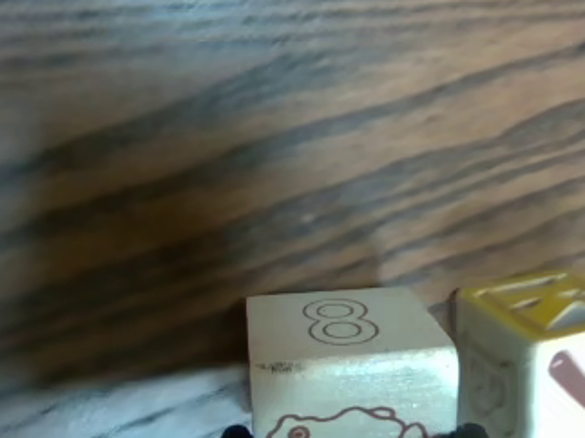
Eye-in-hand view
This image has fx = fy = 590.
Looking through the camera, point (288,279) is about 11.5 centimetres away.
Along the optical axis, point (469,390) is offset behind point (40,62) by 2.2 centimetres.
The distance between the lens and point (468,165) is 11.9 centimetres.
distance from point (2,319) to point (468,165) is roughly 9.1 centimetres
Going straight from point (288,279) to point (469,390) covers 4.6 centimetres.
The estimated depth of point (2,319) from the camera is 10.4 centimetres.
